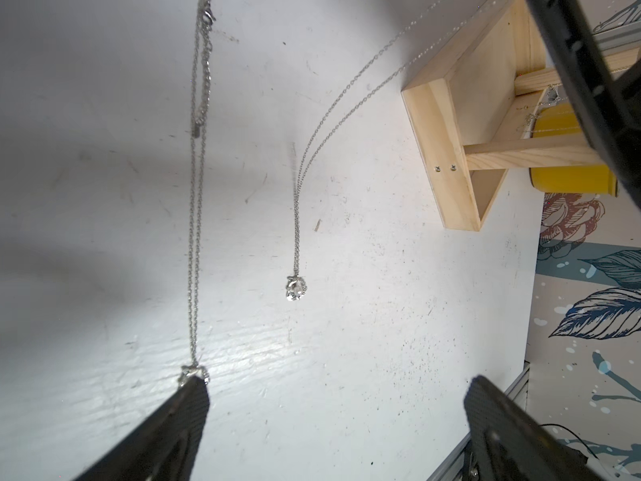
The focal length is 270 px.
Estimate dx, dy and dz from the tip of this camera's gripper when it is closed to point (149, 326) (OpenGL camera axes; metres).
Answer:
(-0.083, 0.012, -0.032)

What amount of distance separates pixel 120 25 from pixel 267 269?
118 mm

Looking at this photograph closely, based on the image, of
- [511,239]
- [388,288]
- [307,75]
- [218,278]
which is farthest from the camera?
[511,239]

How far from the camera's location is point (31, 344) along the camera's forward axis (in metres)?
0.105

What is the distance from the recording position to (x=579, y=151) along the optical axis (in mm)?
176

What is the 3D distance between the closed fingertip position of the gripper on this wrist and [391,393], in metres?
0.201

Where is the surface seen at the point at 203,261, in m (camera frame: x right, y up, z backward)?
(-0.058, -0.010, -0.139)

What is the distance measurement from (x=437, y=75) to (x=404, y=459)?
0.356 meters

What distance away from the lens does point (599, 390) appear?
0.568 meters

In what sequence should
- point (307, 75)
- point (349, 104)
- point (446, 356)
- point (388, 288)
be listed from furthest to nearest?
point (446, 356) > point (388, 288) > point (349, 104) > point (307, 75)

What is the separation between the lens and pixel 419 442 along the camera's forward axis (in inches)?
12.27

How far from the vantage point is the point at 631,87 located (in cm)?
9.0

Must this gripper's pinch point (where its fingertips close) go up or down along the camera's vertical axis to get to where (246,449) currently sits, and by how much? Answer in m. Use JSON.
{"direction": "down", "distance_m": 0.068}

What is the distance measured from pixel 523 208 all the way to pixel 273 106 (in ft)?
1.797

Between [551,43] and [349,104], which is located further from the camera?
[349,104]

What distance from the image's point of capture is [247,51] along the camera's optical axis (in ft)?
0.462

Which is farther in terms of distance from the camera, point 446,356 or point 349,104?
point 446,356

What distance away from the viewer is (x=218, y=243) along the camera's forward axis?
0.143 meters

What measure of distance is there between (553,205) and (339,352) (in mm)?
731

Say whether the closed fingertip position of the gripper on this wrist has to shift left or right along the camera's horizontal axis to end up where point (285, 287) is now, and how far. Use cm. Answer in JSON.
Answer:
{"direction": "left", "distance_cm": 2.8}

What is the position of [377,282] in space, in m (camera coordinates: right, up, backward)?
(0.050, -0.034, -0.230)

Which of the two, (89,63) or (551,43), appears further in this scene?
(89,63)

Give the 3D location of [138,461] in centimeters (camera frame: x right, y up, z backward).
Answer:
(-4.2, -4.8, -6.6)

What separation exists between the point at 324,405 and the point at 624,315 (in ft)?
2.368

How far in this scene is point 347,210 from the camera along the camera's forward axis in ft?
0.651

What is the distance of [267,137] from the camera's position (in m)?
0.153

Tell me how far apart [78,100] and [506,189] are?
0.510 m
